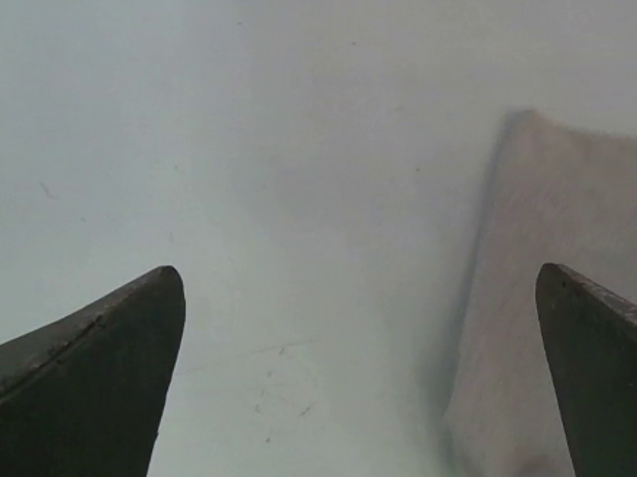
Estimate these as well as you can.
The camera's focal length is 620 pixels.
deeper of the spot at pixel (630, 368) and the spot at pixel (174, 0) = The spot at pixel (174, 0)
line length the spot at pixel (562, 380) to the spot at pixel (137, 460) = 3 in
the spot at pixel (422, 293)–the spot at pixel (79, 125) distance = 13 in
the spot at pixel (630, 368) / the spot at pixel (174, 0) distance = 25 in
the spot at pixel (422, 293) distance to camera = 20 in
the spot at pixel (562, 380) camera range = 5 in
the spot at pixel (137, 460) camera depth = 5 in
